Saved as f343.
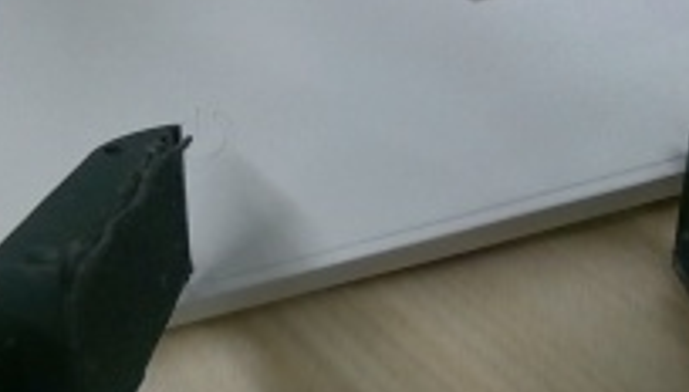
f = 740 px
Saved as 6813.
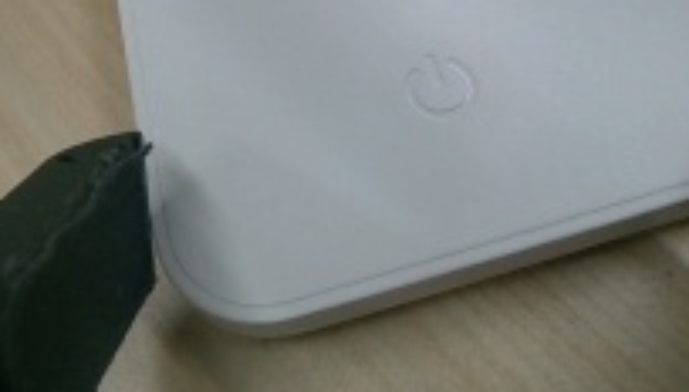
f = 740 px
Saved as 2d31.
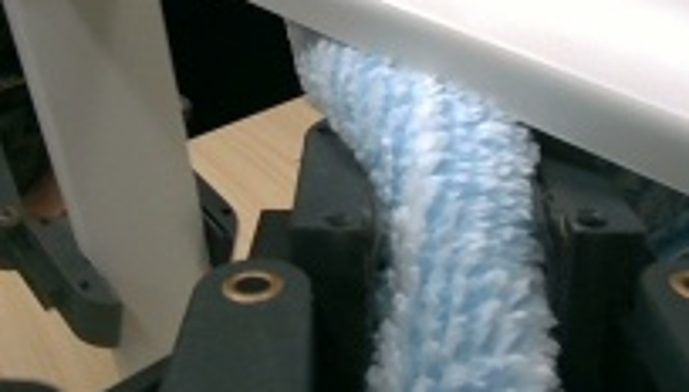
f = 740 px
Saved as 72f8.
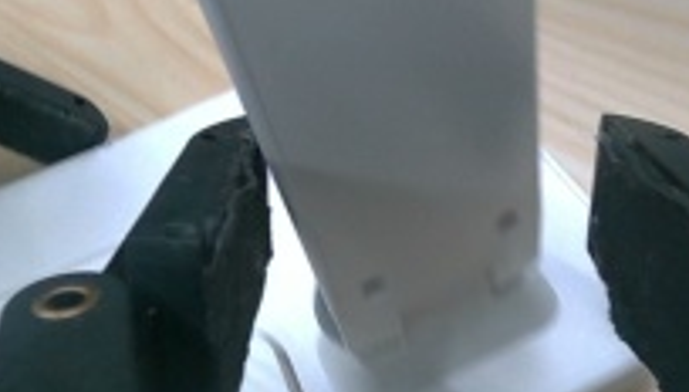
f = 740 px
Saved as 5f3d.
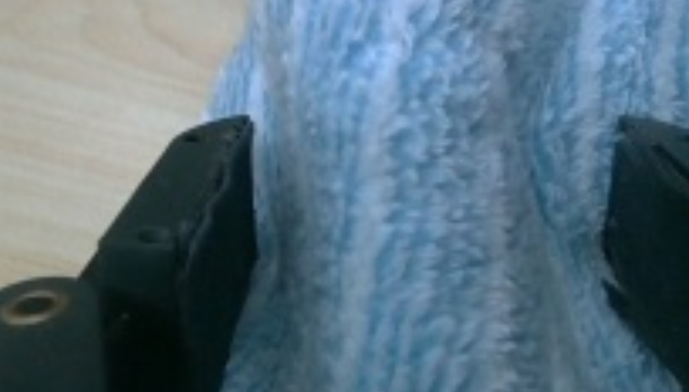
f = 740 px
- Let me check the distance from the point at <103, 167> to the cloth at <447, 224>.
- 92 millimeters
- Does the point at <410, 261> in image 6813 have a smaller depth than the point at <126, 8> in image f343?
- yes
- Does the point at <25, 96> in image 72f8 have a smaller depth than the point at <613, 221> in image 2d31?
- no
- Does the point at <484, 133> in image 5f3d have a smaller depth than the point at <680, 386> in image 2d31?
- no
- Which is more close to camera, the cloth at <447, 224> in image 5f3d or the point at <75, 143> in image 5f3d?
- the cloth at <447, 224> in image 5f3d
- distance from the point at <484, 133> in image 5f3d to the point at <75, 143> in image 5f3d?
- 101 millimeters
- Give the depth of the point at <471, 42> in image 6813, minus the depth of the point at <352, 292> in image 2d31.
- 27 millimeters
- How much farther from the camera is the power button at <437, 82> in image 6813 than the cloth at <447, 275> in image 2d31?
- 21 millimeters
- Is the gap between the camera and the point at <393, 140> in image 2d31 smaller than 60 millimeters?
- no
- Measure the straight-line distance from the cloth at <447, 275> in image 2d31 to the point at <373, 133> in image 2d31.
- 20 millimeters
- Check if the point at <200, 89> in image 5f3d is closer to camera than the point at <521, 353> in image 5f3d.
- no
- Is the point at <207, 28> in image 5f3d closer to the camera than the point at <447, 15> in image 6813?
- no
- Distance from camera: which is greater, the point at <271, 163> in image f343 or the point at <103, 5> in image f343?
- the point at <103, 5> in image f343
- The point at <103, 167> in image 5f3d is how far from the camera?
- 151 millimeters
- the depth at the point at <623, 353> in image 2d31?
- 78 millimeters
